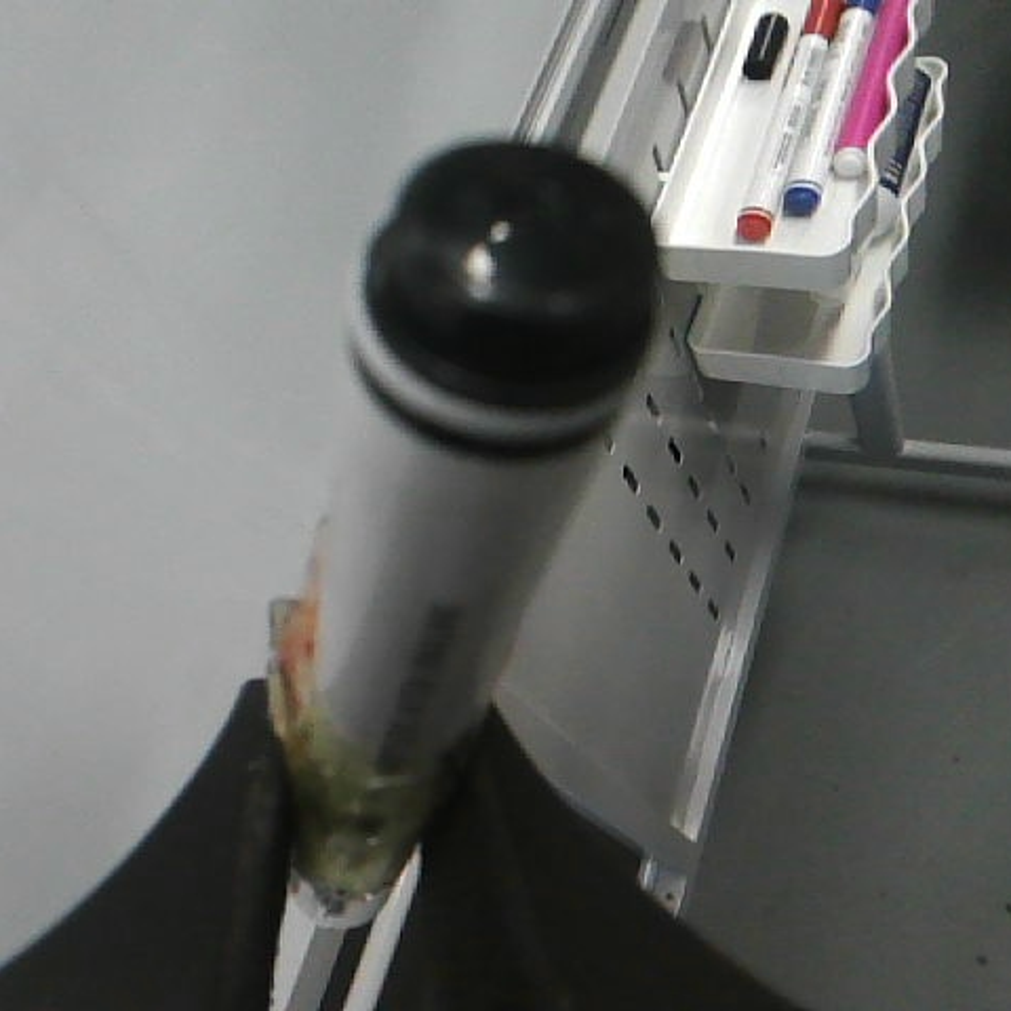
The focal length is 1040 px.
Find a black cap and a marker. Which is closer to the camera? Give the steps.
Black cap: pixel (508, 293), depth ≈ 4.9 cm
Marker: pixel (761, 199), depth ≈ 46.6 cm
Depths: 4.9 < 46.6
Closer: black cap
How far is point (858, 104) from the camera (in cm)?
46.7
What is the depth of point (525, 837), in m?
0.08
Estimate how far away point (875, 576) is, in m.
1.02
